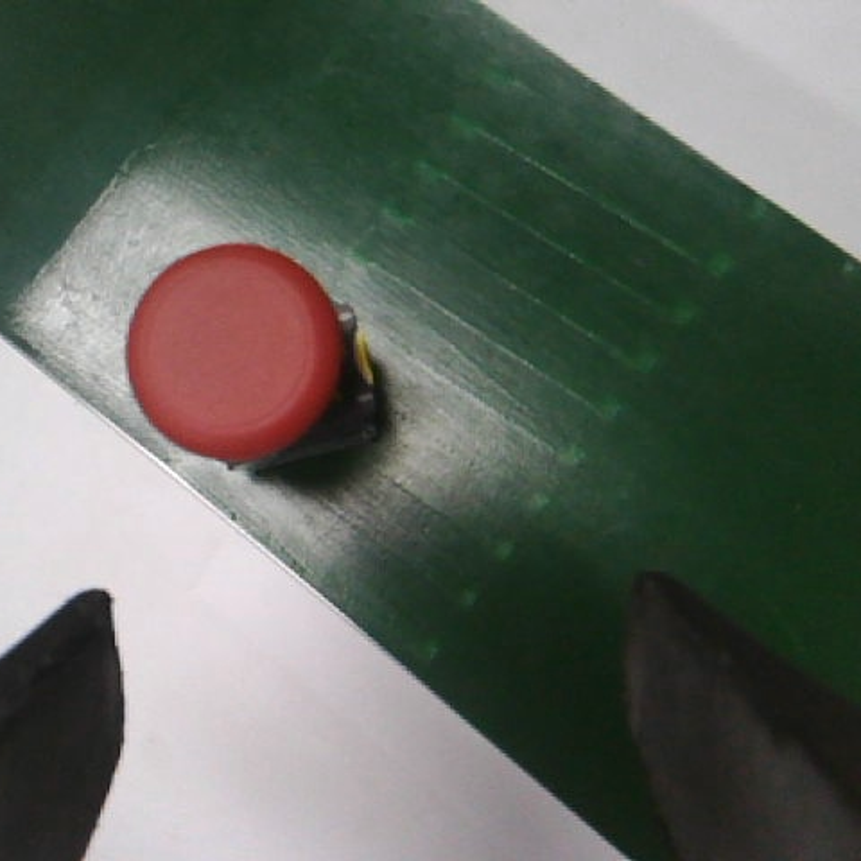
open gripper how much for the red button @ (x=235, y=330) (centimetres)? 3.5
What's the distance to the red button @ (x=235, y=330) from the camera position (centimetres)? 14.2
